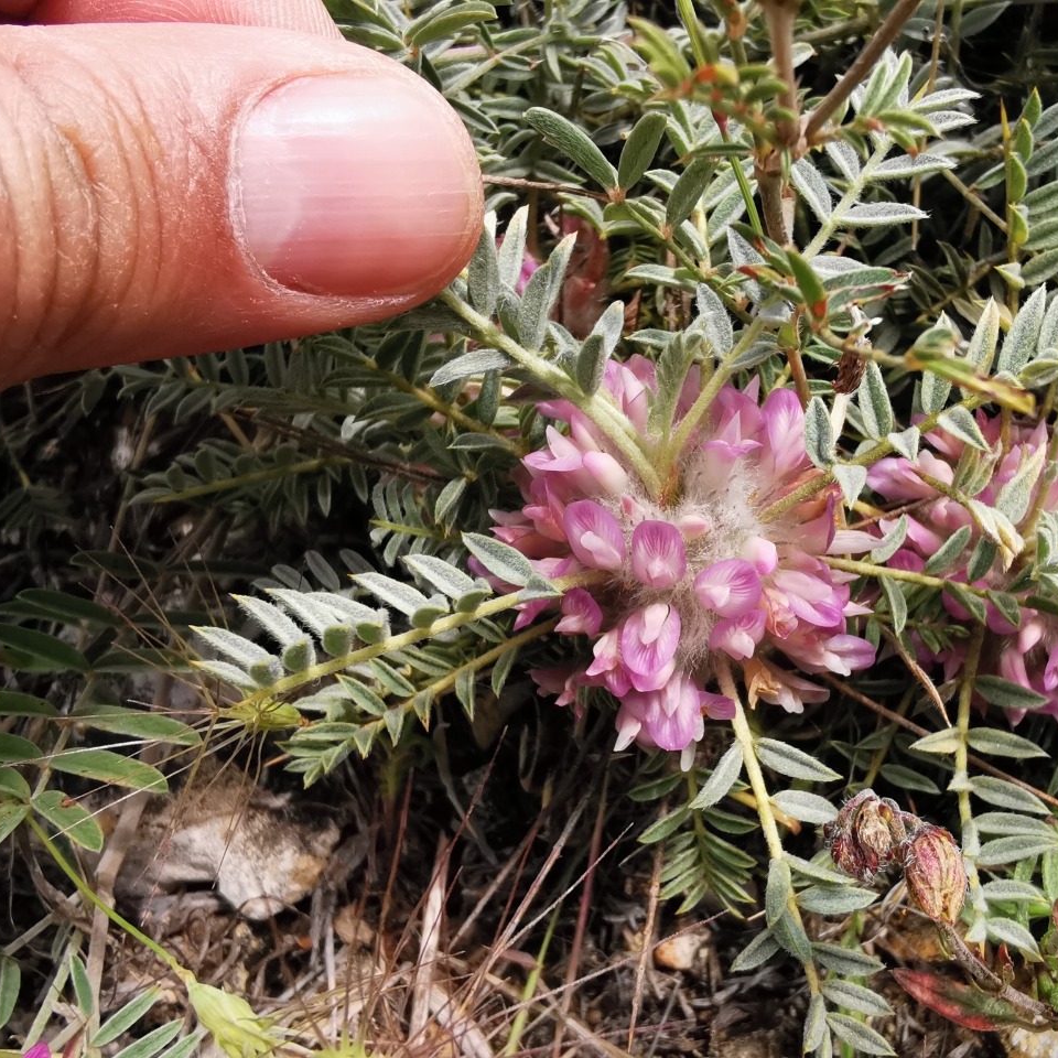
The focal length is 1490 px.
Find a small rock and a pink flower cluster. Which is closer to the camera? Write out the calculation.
Small rock: pixel (228, 846), depth ≈ 13.6 cm
Pink flower cluster: pixel (687, 560), depth ≈ 11.0 cm
Depths: 11.0 < 13.6
Answer: pink flower cluster
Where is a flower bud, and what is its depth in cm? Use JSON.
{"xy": [935, 873], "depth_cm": 10.3}
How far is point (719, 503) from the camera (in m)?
0.11
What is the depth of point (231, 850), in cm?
13.8
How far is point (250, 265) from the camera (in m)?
0.10
